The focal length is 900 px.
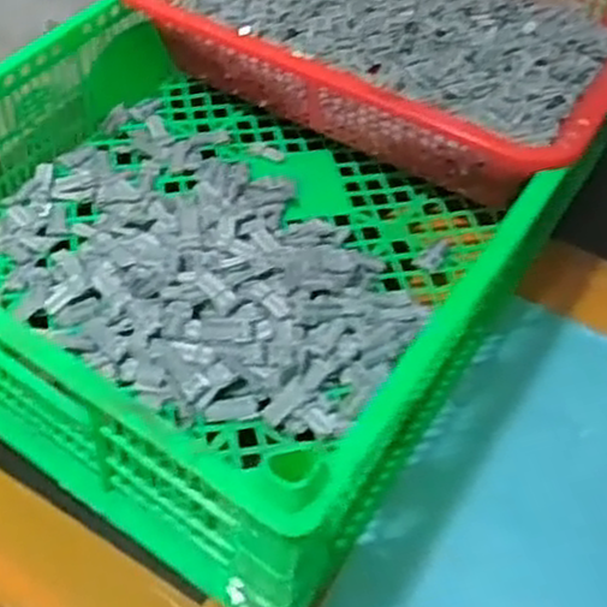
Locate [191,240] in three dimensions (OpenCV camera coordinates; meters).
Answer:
(-0.063, -0.035, 0.502)

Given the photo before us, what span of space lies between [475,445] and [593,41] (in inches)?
11.36

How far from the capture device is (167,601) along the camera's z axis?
1.363 ft

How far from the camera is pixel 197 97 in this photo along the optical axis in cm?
62.0

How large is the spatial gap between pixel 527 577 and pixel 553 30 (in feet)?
1.152

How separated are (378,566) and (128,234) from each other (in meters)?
0.219

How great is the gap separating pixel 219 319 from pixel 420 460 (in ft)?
0.394

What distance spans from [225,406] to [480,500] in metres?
0.128

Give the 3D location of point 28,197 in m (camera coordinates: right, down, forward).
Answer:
(-0.168, -0.064, 0.531)

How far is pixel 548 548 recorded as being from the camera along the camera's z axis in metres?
0.443

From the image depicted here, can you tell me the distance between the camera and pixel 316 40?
61.4 cm

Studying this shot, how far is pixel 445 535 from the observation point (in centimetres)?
44.7

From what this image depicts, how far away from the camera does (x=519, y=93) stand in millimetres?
569

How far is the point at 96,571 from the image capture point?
1.386ft

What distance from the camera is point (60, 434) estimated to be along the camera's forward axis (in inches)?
16.94

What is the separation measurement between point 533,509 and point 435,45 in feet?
1.008

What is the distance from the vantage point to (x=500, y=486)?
46.7 centimetres

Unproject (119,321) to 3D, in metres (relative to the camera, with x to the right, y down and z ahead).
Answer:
(-0.097, 0.009, 0.472)
